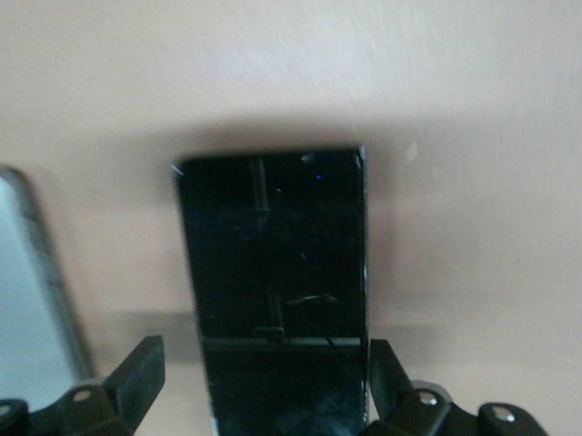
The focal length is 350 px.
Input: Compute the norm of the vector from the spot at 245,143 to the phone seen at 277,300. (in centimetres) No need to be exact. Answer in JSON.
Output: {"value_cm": 6}
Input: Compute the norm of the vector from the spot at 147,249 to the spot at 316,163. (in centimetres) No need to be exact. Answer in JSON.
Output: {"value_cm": 8}
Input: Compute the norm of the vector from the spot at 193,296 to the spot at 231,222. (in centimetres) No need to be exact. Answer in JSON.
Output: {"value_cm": 4}
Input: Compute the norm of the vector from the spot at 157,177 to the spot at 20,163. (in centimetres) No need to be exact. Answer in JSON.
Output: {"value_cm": 6}
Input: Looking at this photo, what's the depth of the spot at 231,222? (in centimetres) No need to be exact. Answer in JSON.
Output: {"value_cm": 13}
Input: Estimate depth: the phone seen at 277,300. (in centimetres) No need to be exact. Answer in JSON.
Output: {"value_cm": 13}
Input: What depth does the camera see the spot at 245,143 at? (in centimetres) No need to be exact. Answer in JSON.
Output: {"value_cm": 14}
